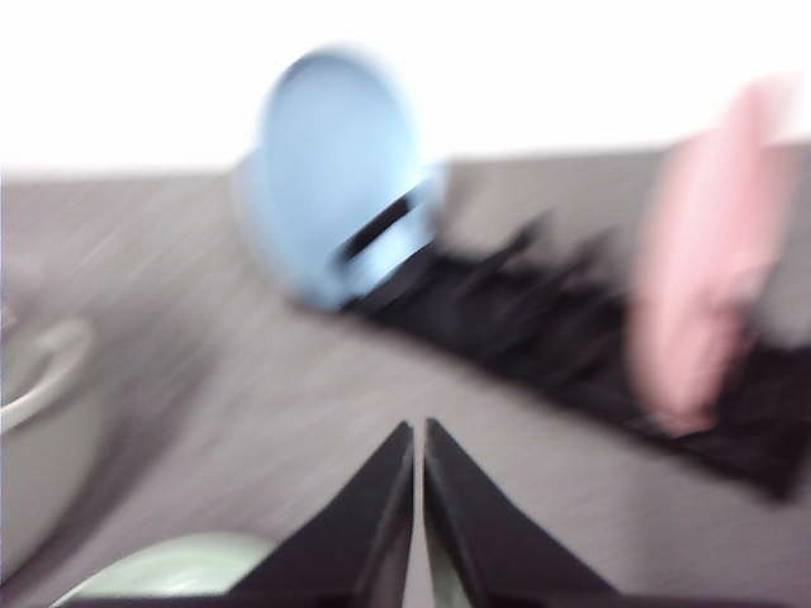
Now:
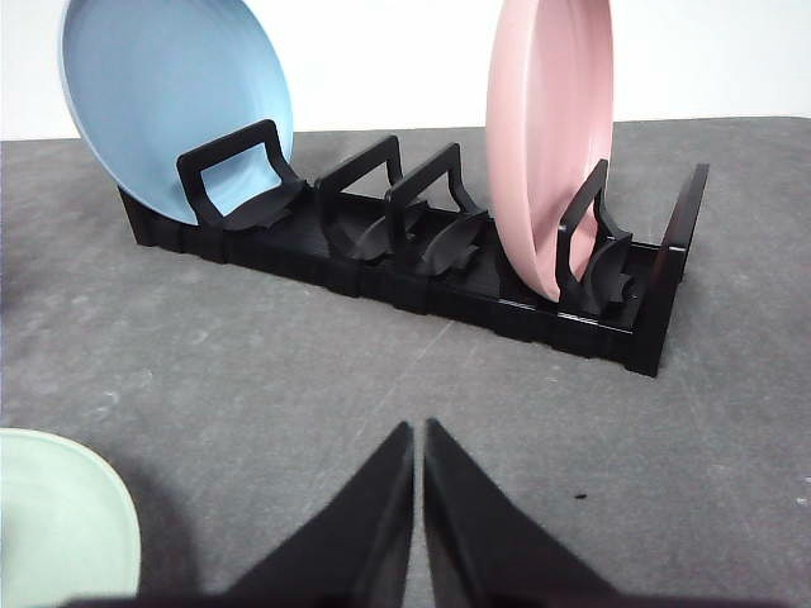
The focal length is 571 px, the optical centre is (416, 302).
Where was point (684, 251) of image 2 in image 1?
out of view
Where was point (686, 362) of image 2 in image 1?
out of view
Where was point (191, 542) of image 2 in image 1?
out of view
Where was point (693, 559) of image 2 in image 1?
out of view
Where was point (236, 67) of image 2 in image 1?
[387, 137]
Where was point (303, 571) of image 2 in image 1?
on the gripper
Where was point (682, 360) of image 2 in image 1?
out of view
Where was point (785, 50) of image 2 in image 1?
out of view
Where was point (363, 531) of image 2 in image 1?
on the gripper
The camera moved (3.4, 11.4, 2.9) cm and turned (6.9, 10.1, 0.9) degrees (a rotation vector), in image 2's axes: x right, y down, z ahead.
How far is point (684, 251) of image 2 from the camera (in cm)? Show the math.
In image 1: out of view, so can't triangulate
Depth ≈ 27.0 cm
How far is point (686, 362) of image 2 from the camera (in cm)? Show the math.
In image 1: out of view, so can't triangulate
Depth ≈ 32.0 cm
